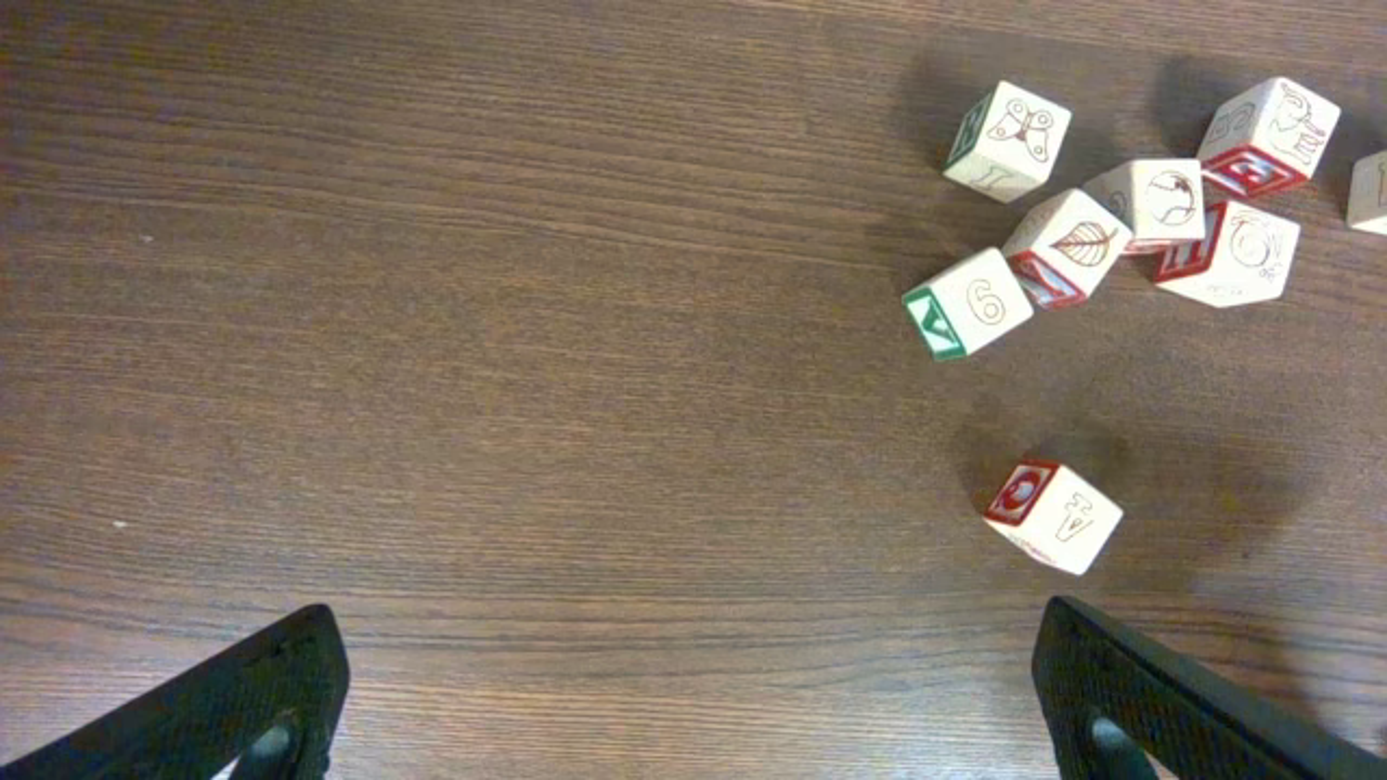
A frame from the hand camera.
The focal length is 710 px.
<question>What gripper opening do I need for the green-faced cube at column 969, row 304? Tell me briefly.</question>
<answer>Probably around 38 mm.</answer>
